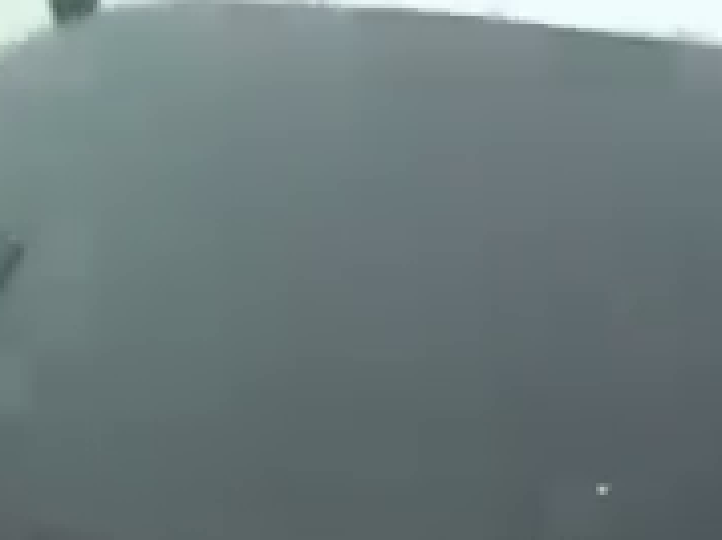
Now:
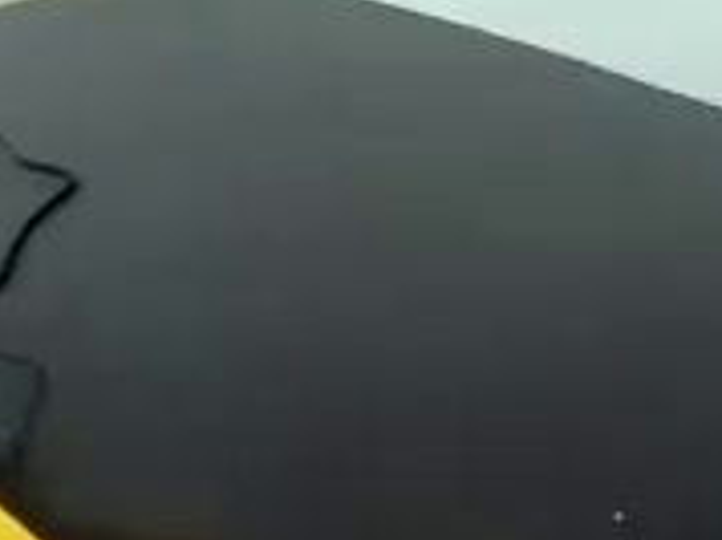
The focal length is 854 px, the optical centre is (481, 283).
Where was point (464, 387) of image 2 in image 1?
[427, 377]
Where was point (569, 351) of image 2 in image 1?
[531, 317]
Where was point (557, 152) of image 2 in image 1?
[495, 114]
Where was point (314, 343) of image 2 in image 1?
[271, 361]
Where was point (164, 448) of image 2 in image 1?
[136, 500]
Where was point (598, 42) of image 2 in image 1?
out of view
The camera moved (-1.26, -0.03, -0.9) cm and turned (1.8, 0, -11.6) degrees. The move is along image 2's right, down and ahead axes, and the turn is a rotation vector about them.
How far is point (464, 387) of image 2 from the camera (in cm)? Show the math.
Same point in image 1: (427, 377)
Lens distortion: small
Without the rotation = (427, 377) rotated by (-1.8, 0, 11.6) degrees = (406, 391)
Parallax in x = 406 - 464 = -58 px
Pixels from centre = 406 - 481 = -75 px
Depth = (focal length × move right - pixels from centre × move ahead) / parallax = (854 × (-1.26) - (-75) × (-0.9)) / (-58) = (-1076.04 - 67.5) / (-58) = -1143.54 / (-58) = 19.7 cm
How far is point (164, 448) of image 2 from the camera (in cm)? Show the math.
Same point in image 1: (136, 500)
Lens distortion: too large to triangulate
Depth ≈ 17.4 cm
